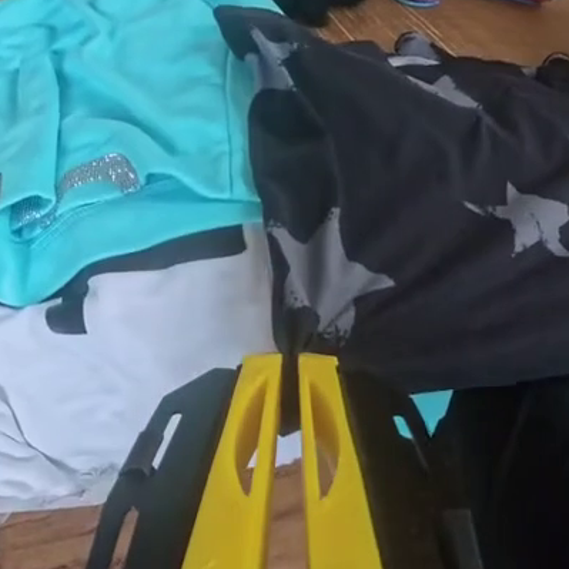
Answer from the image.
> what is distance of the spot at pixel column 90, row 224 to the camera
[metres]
It's about 0.234 metres away.
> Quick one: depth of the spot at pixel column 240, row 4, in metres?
It's about 0.346 metres away.
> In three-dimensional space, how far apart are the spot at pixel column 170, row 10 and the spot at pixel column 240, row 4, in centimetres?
6.7 centimetres or so.
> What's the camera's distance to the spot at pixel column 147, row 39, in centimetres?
Its depth is about 32.7 centimetres.
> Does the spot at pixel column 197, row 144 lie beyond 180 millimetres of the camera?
yep
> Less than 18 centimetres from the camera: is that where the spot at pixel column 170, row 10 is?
nope
